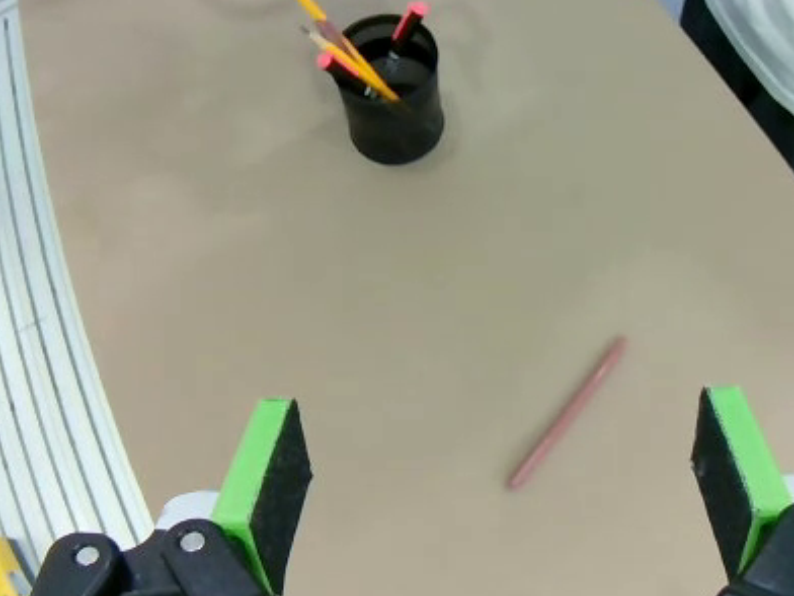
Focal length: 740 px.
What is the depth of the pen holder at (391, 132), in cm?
60.0
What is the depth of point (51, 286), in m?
0.695
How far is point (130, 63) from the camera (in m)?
0.654
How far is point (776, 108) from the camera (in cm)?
81.1
